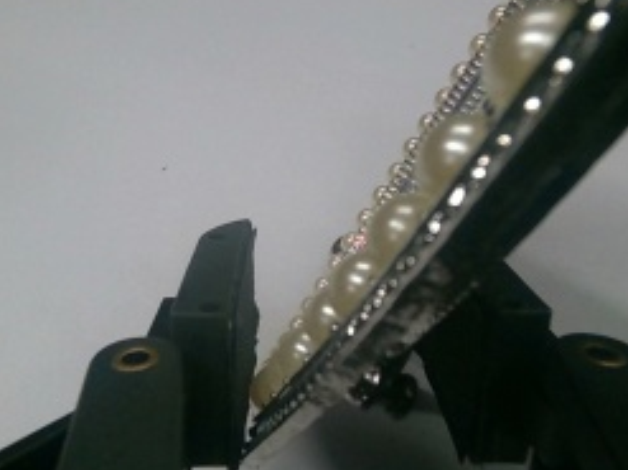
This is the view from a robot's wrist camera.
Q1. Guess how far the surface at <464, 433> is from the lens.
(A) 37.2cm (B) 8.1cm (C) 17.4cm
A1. B

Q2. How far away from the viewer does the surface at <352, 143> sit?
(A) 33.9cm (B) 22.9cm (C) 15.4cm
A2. B

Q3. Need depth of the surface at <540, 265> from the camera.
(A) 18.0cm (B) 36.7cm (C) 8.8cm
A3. A

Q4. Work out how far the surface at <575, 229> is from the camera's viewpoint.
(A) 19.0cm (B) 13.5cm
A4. A

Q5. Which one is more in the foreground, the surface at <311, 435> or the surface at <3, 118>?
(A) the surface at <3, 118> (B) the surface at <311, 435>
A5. B

